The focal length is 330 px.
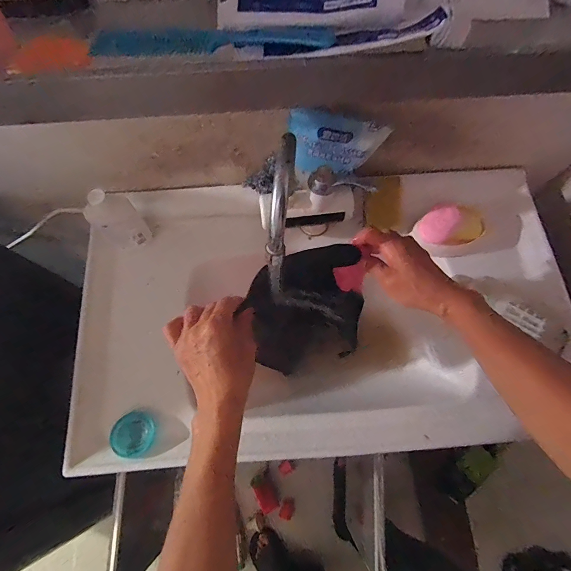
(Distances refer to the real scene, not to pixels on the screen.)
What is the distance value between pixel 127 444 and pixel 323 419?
287 mm

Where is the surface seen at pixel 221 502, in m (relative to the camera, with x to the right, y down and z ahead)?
(-0.059, 0.196, 0.283)

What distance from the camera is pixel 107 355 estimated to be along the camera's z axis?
0.54 meters

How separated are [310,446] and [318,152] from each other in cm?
42.5

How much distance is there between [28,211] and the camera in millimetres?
598

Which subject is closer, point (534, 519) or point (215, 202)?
point (215, 202)

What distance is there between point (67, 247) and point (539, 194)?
1.02 metres

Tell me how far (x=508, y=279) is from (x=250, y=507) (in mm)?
1056

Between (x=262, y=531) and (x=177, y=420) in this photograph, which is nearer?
(x=177, y=420)

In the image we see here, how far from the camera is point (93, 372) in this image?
1.686 ft

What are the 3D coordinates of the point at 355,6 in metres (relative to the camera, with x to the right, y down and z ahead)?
(0.058, -0.236, 0.295)

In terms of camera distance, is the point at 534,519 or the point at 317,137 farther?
the point at 534,519

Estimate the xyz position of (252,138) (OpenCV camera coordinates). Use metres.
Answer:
(-0.054, -0.228, 0.526)

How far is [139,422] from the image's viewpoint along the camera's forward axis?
470 millimetres

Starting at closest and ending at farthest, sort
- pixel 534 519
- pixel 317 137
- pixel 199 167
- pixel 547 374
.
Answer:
pixel 547 374
pixel 317 137
pixel 199 167
pixel 534 519

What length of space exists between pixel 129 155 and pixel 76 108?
21.5cm

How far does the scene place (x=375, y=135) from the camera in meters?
0.48

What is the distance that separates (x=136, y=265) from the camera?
1.943 feet

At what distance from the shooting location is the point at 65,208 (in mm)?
596

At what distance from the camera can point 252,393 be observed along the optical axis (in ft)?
2.17

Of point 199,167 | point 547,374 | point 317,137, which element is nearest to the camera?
point 547,374

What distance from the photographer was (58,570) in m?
1.00
